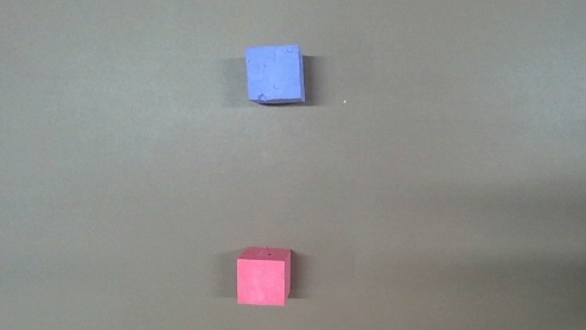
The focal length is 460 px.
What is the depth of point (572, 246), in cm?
61.8
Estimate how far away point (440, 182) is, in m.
0.60
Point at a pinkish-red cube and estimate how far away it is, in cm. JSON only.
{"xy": [263, 278], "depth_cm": 57.0}
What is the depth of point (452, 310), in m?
0.64
